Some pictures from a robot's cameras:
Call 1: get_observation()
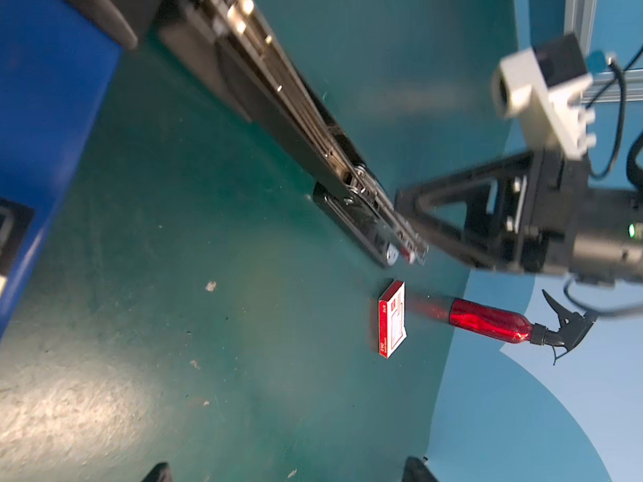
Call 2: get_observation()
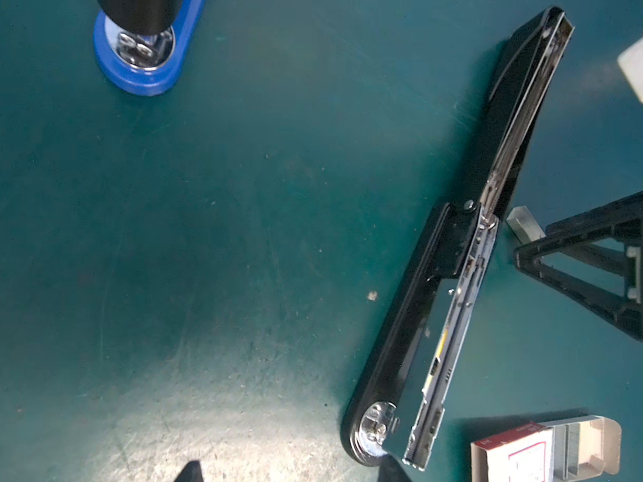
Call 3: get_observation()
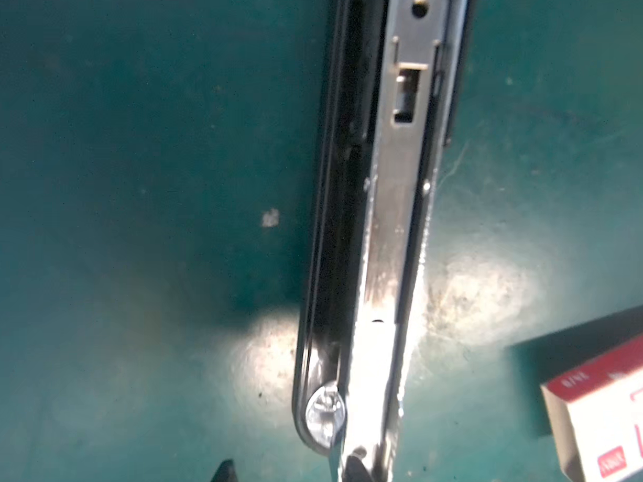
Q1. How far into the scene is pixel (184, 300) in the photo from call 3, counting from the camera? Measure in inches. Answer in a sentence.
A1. The distance between the lens and pixel (184, 300) in the photo from call 3 is 4.7 inches.

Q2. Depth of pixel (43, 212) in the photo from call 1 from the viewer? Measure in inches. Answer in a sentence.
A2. By my estimate, pixel (43, 212) in the photo from call 1 is 3.0 inches from the camera.

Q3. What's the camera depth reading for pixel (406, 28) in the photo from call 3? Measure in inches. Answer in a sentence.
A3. The distance from the camera to pixel (406, 28) in the photo from call 3 is 3.4 inches.

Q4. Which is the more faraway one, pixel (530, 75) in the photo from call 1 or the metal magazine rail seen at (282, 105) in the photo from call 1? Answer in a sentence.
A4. Depth comparison of pixel (530, 75) in the photo from call 1 and the metal magazine rail seen at (282, 105) in the photo from call 1: the farther is pixel (530, 75) in the photo from call 1.

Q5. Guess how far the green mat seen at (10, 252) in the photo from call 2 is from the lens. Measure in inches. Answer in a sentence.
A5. The range from the camera to the green mat seen at (10, 252) in the photo from call 2 is 5.2 inches.

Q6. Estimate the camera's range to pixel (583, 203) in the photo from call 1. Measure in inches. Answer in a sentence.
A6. Seen from the camera, pixel (583, 203) in the photo from call 1 lies at a depth of 9.0 inches.

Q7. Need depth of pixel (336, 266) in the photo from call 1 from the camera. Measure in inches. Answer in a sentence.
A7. From where the picture was taken, pixel (336, 266) in the photo from call 1 is about 10.8 inches away.

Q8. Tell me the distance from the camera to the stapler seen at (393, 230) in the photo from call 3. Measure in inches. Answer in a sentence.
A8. From the lens, the stapler seen at (393, 230) in the photo from call 3 is about 3.7 inches away.

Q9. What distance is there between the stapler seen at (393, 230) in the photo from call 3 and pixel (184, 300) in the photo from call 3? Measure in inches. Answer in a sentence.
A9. Pixel (184, 300) in the photo from call 3 lies at a distance from the stapler seen at (393, 230) in the photo from call 3 of about 2.9 inches.

